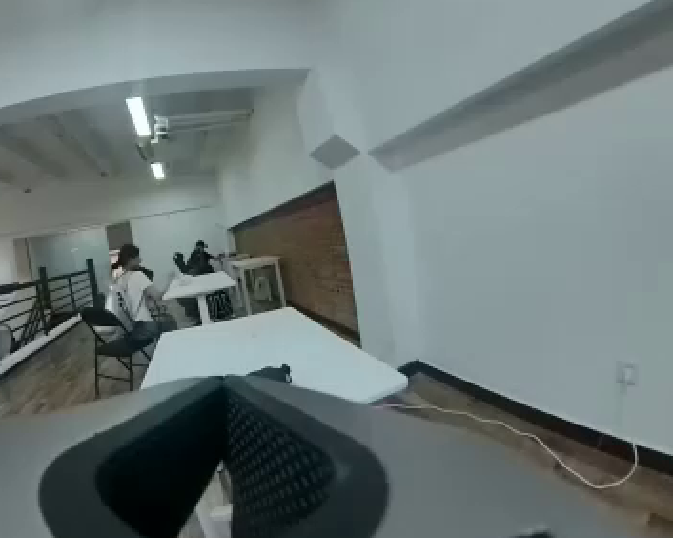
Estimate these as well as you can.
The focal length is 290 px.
point (363, 149) camera depth - 5 feet
table (x, y) - (243, 338)
